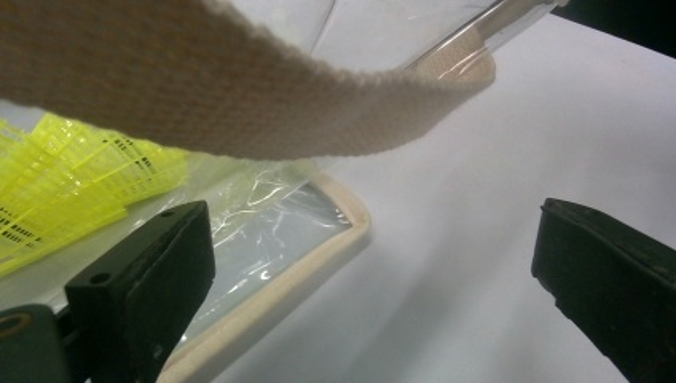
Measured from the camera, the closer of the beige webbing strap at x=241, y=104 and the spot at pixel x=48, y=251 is the beige webbing strap at x=241, y=104.
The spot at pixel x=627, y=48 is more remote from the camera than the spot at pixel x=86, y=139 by 30.9 cm.
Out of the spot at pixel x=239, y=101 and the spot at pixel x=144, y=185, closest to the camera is the spot at pixel x=239, y=101.
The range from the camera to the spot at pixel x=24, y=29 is 3.3 cm.
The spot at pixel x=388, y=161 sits 21.5 cm from the camera.
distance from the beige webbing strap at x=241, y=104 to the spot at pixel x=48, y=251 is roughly 14.8 cm
